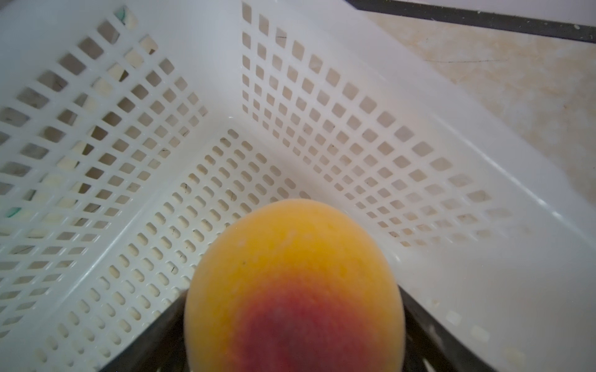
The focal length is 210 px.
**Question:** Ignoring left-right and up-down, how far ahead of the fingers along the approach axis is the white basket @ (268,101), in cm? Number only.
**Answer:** 8.7

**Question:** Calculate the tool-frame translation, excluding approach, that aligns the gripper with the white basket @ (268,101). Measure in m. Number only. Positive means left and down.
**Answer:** [0.017, -0.069]

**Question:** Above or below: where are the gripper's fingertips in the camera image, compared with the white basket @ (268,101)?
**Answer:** below

